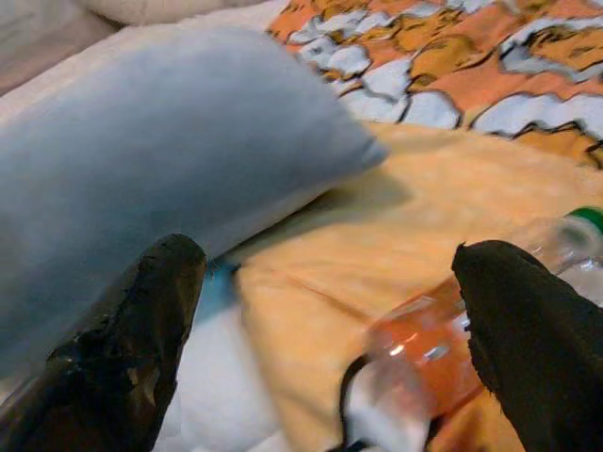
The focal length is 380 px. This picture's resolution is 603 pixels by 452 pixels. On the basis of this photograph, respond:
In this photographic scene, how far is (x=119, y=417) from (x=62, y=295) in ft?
0.82

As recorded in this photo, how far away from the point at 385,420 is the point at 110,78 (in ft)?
0.95

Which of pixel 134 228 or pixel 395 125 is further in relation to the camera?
pixel 395 125

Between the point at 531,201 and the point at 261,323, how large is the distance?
0.693ft

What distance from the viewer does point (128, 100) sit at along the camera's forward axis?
26.3 cm

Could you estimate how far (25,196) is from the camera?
0.814ft

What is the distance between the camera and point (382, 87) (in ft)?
1.63

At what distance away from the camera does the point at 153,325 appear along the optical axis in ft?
0.23

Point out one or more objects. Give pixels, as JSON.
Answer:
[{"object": "clear plastic bottle", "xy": [452, 330]}]

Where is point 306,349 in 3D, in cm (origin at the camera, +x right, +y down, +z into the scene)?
(0.2, 7.9, 23.4)

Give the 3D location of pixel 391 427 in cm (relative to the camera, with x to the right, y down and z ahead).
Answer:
(4.6, 10.6, 19.5)

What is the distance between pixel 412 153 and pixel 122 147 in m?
0.24

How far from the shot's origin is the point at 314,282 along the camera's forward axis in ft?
0.86

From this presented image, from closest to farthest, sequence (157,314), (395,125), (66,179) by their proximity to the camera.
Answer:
(157,314) → (66,179) → (395,125)

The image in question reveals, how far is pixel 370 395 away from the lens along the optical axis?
0.673ft

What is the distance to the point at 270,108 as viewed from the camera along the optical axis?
0.26 m

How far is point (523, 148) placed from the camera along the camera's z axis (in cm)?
31.6
